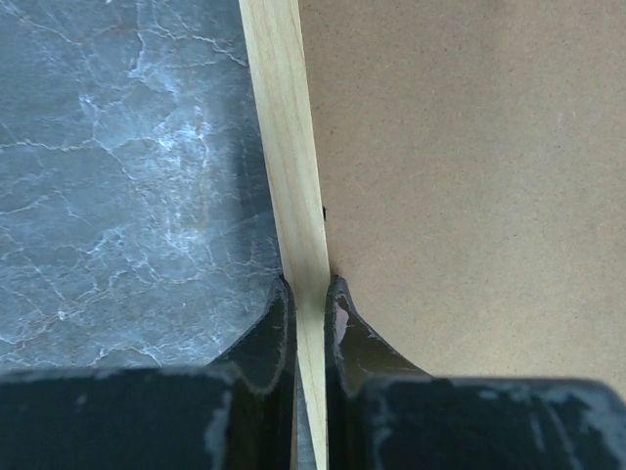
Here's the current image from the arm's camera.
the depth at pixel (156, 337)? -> 0.160 metres
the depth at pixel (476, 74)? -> 0.130 metres
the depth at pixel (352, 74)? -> 0.128 metres
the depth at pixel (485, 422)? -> 0.031 metres
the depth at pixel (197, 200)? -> 0.142 metres
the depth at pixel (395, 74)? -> 0.128 metres
